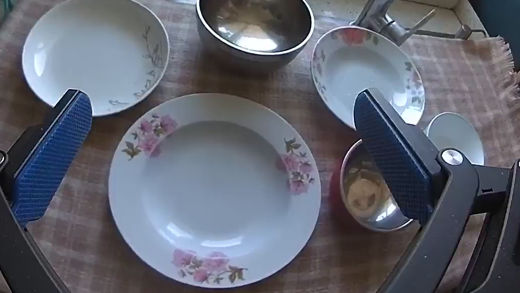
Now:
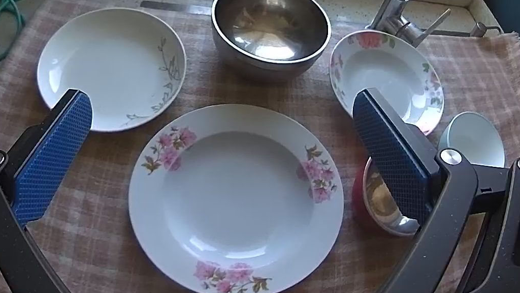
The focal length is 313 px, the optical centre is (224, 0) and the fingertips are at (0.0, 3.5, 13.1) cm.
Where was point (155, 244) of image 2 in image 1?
[134, 231]
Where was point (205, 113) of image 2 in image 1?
[186, 102]
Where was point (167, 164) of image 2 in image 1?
[148, 151]
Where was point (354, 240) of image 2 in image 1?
[330, 234]
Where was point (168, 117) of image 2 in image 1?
[149, 104]
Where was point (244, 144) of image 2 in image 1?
[224, 133]
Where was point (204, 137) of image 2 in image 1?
[184, 125]
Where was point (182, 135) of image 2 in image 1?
[163, 122]
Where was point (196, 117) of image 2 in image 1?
[177, 105]
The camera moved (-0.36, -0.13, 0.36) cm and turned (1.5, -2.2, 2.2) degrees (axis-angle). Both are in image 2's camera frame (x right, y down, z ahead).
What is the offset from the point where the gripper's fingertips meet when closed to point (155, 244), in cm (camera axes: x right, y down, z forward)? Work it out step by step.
In image 1: (134, 231)
Lens distortion: too large to triangulate
Depth by eye ~ 20.2 cm
Right of the camera ~ -5.9 cm
Down from the camera ~ 20.8 cm
From the fingertips = (right, down, depth) - fingertips = (-5.9, 20.8, 20.2) - (0.0, 3.5, 13.1) = (-5.9, 17.3, 7.1) cm
Between the fingers? no
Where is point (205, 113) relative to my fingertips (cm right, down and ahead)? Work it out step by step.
In image 1: (186, 102)
Lens distortion: small
Without the rotation = (186, 102) rotated by (-1.5, 2.2, -2.2) degrees = (202, 112)
Parallax in x = 202 - 205 = -3 px, too small to triangulate
Depth by eye ~ 31.0 cm
Right of the camera ~ -1.9 cm
Down from the camera ~ 11.7 cm
From the fingertips = (right, down, depth) - fingertips = (-1.9, 11.7, 31.0) - (0.0, 3.5, 13.1) = (-1.9, 8.2, 17.9) cm
Between the fingers? no
